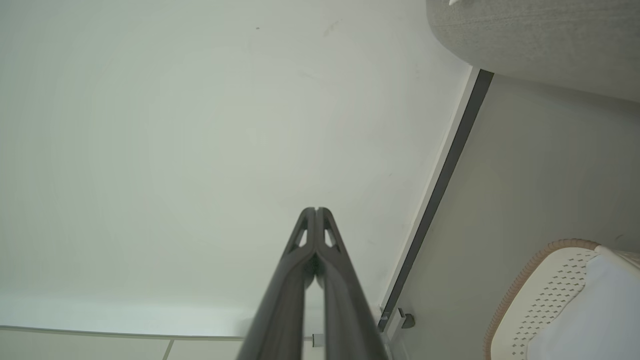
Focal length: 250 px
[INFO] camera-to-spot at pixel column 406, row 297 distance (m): 1.019
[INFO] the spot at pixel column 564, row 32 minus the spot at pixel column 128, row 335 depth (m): -0.873
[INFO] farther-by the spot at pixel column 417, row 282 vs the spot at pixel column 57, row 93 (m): 0.377
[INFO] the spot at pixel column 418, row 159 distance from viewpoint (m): 0.735
